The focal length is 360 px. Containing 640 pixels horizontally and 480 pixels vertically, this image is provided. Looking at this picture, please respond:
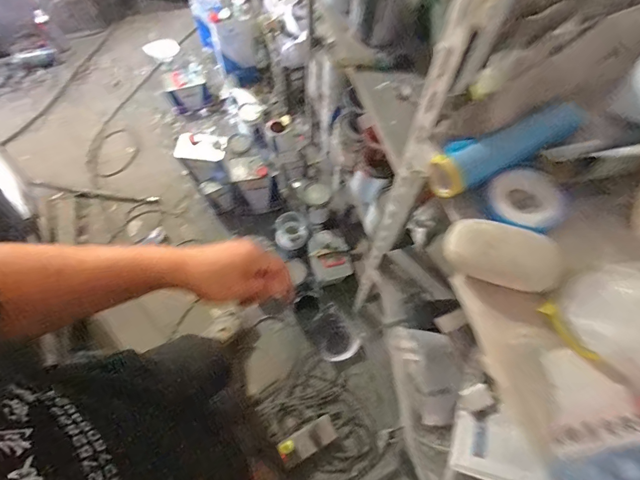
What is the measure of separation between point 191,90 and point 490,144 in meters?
1.655

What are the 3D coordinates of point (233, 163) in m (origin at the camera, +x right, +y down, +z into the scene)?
(-0.315, -0.282, 1.354)

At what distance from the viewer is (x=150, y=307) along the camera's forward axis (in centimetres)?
133.5

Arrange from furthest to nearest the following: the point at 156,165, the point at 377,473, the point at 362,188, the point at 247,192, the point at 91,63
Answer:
the point at 91,63, the point at 156,165, the point at 247,192, the point at 377,473, the point at 362,188

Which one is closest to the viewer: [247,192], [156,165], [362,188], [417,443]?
[417,443]

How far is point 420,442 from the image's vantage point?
69.6 centimetres

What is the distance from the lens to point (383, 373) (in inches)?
49.52

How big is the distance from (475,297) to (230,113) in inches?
65.40

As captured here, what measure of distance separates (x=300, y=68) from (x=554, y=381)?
1514mm

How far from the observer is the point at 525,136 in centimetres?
36.0

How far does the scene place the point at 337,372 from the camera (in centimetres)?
127.7

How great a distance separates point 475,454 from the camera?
2.030 ft

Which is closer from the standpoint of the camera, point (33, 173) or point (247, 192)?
point (247, 192)

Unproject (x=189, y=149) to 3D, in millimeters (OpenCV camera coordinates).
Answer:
(-487, -338, 1385)

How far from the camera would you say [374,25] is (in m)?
0.758

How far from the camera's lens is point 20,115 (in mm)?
1732

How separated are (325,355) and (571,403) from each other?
1057 millimetres

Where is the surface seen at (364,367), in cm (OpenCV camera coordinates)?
(15.9, 45.1, 127.4)

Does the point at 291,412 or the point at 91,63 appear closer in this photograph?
the point at 291,412

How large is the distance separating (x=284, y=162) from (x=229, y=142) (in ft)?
0.745

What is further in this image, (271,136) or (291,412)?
(271,136)

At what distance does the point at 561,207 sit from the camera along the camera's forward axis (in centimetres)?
32.7

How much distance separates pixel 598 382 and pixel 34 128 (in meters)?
2.184
